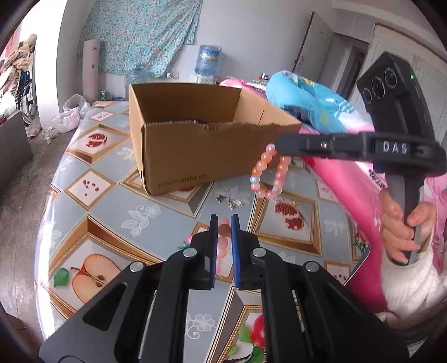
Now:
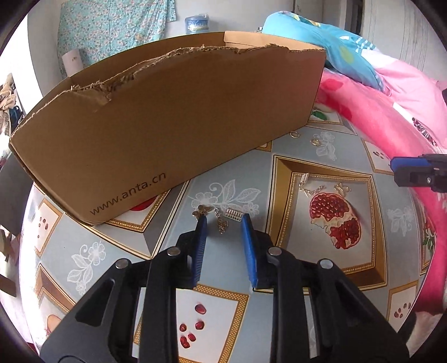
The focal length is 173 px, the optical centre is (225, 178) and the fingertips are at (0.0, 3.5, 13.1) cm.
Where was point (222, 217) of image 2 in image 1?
[231, 202]
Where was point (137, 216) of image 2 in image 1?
[183, 194]
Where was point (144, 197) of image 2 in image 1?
[187, 185]
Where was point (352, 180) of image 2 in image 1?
[303, 200]
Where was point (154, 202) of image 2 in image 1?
[194, 188]
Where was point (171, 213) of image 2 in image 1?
[204, 196]
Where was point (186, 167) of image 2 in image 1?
[215, 174]
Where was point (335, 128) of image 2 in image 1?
[298, 170]
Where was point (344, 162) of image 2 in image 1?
[299, 190]
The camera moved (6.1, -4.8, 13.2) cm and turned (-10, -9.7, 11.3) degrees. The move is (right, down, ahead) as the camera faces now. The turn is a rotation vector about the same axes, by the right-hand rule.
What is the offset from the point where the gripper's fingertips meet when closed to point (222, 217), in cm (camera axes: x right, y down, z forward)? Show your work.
Same point in image 1: (231, 202)
Lens distortion: small
Corrected for the turn = (231, 202) rotated by (10, 9.7, -11.3) degrees = (262, 167)
Parallax in y = 167 − 217 = -50 px
Pixels from centre = 167 − 178 = -11 px
Depth = (focal length × move down − pixels from centre × move ahead) ÷ parallax = (173 × (-4.8) − (-11) × 13.2) ÷ (-50) = (-830.4 − (-145.2)) ÷ (-50) = -685.2 ÷ (-50) = 13.7 cm
Right of the camera = (x − centre x) × depth ÷ focal length = (222 − 225) × 13.7 ÷ 173 = -0.2 cm
Down from the camera = (y − centre y) × depth ÷ focal length = (217 − 178) × 13.7 ÷ 173 = 3.1 cm
Offset = (right, down, depth) − fingertips = (-0.2, 3.1, 13.7) − (0.0, 3.5, 13.1) = (-0.2, -0.4, 0.6) cm
Between the fingers? maybe
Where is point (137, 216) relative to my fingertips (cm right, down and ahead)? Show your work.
Same point in image 1: (183, 194)
Lens distortion: too large to triangulate
Depth ≈ 14.0 cm
Right of the camera ≈ -8.0 cm
Down from the camera ≈ 3.5 cm
Offset = (right, down, depth) − fingertips = (-8.0, 3.5, 14.0) − (0.0, 3.5, 13.1) = (-8.0, 0.0, 0.9) cm
Between the fingers? no
